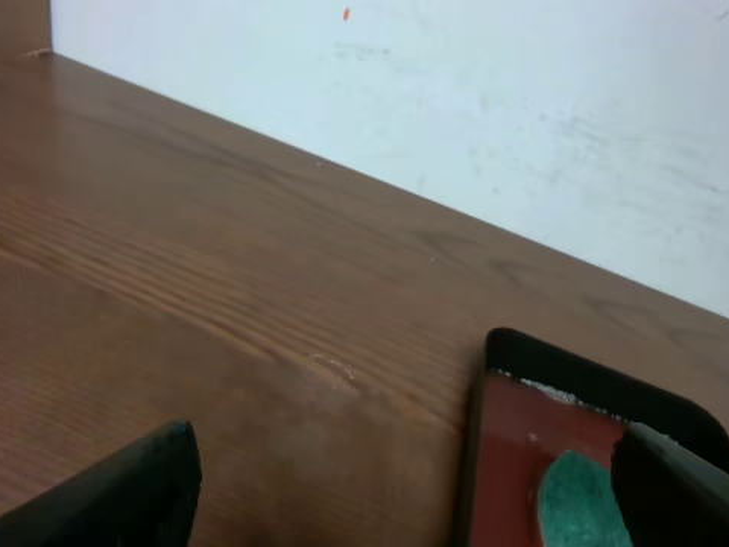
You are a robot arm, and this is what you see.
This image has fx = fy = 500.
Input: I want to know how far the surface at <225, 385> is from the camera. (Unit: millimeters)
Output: 302 mm.
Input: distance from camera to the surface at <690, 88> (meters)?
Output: 0.465 m.
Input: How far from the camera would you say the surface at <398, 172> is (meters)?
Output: 0.584 m.
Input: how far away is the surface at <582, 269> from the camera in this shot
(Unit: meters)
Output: 0.565 m.
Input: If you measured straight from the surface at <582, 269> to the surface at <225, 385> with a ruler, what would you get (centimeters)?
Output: 43.6 cm.
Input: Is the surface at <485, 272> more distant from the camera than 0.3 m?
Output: Yes.
